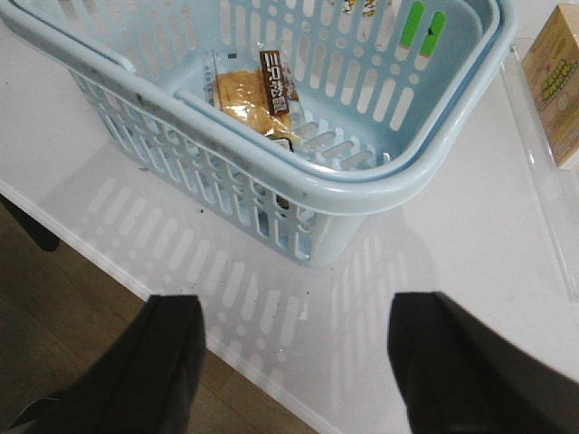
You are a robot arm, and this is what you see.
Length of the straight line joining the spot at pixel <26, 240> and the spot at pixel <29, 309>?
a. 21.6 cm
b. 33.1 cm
a.
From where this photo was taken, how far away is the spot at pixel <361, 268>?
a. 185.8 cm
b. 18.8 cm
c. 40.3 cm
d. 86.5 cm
c.
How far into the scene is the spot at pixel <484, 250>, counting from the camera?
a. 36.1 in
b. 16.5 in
b.
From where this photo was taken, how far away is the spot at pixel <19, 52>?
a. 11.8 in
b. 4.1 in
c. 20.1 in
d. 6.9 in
c.
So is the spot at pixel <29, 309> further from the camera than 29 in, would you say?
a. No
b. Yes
b.
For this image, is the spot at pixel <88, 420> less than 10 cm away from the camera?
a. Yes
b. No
a.
